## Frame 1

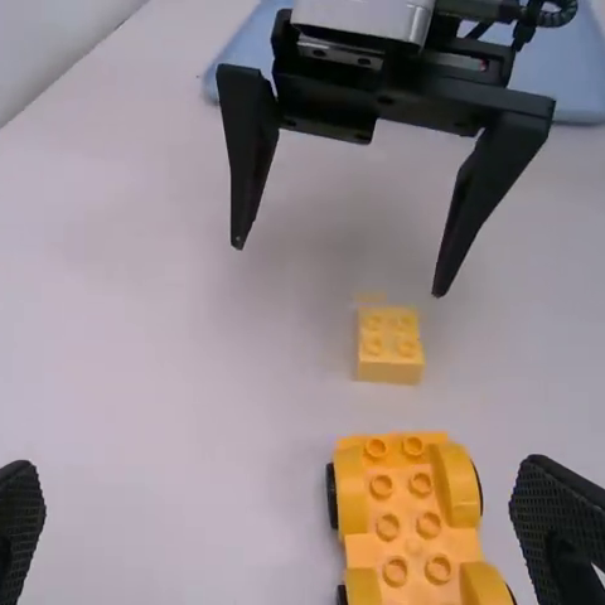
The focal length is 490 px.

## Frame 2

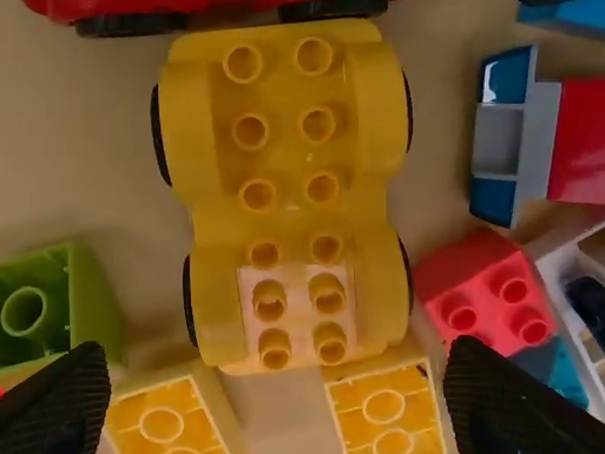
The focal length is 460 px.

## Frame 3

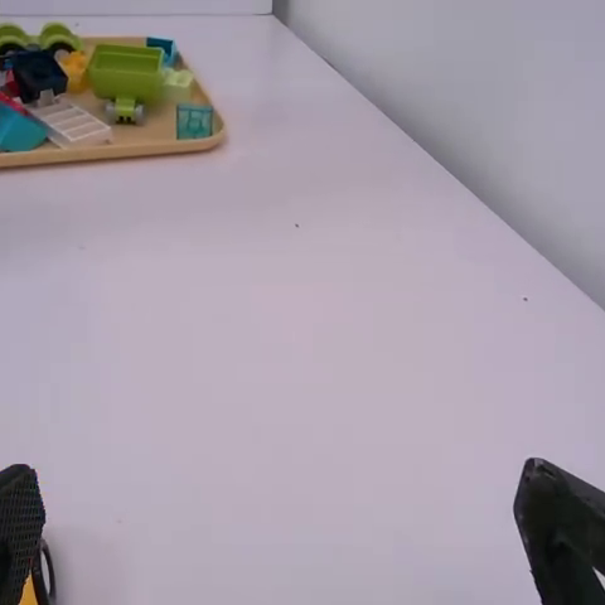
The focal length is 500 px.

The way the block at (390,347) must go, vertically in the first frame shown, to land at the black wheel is down.
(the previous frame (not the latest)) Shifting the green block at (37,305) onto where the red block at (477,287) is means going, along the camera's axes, 5.1 inches right, 0.2 inches up and 0.0 inches back.
